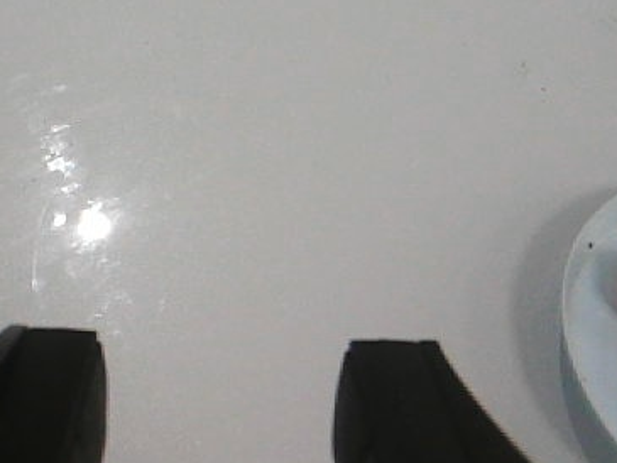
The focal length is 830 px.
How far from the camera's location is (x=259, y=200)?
434 mm

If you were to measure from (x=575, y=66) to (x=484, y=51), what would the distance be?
0.053m

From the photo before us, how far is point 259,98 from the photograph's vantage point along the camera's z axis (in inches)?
18.38

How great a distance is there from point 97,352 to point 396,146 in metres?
0.367

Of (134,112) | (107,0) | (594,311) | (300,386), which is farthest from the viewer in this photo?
(107,0)

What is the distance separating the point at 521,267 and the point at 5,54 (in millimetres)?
306

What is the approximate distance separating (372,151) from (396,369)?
0.356m

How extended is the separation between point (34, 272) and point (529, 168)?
0.880ft

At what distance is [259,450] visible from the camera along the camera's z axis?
14.61 inches

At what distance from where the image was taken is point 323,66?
19.04 inches

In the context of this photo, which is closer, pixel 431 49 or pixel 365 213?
pixel 365 213

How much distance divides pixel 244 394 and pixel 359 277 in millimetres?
84

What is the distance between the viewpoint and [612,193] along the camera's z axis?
463 millimetres

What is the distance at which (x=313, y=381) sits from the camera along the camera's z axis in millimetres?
389

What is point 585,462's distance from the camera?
0.388 metres

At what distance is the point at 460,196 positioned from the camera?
0.451 metres

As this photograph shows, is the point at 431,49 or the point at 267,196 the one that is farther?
the point at 431,49

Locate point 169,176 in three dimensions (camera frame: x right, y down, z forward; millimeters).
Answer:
(-73, -29, 434)

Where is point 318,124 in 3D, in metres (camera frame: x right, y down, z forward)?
(0.006, -0.060, 0.462)

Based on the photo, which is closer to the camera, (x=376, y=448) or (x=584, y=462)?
(x=376, y=448)

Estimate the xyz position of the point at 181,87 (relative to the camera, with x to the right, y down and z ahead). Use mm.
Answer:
(-72, -82, 464)

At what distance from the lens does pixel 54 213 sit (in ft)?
1.360

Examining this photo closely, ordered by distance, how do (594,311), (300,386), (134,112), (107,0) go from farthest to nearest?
(107,0) → (134,112) → (594,311) → (300,386)
